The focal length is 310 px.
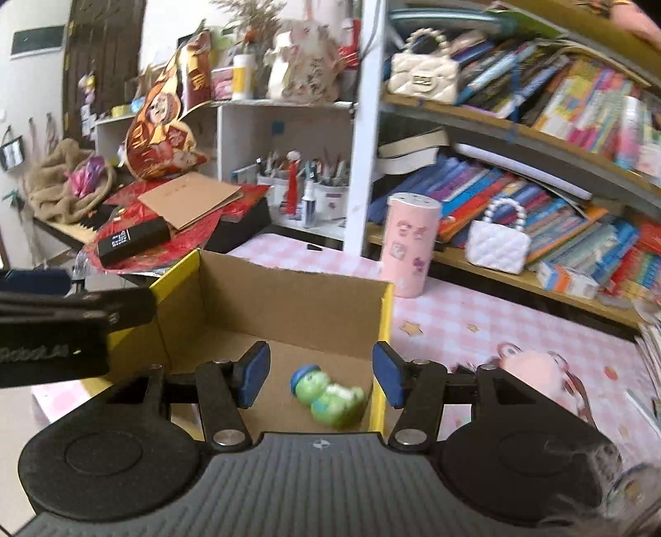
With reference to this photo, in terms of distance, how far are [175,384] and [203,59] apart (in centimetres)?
92.4

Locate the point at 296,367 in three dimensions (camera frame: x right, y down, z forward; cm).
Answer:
(-3.0, 11.4, 36.9)

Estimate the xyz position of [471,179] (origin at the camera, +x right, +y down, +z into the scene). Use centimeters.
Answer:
(31.4, -19.9, 56.5)

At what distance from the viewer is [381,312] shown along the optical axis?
34.1 centimetres

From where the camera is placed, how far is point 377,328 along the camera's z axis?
354mm

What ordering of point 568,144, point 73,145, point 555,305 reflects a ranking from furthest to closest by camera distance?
point 73,145 → point 555,305 → point 568,144

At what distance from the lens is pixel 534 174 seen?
0.477 meters

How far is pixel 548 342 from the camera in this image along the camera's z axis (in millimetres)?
428

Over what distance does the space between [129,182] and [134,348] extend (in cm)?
86.1

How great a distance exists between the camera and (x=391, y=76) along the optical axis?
48.7 centimetres

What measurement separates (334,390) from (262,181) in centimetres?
69.4

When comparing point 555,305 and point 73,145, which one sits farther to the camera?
point 73,145

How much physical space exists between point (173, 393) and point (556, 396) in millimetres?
380

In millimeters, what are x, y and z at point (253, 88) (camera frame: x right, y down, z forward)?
(-172, -482, 680)

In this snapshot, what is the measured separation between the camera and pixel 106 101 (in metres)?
1.238

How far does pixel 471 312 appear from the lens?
1.639 ft

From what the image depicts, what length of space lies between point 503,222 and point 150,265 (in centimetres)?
69.6

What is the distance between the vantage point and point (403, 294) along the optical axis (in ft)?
1.703

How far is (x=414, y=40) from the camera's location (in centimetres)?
43.2

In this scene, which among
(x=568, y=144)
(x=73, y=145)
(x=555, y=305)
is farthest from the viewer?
(x=73, y=145)

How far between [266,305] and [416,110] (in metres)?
0.521

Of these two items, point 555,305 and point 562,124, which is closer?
point 562,124

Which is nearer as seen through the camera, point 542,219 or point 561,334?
point 561,334
